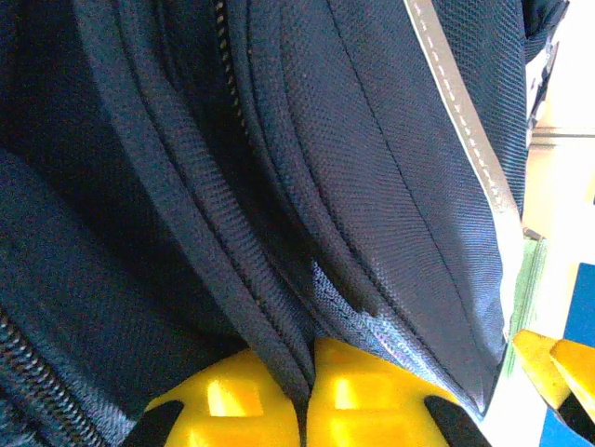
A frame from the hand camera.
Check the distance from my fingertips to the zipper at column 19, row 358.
~6.0 centimetres
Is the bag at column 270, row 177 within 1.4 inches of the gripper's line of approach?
no
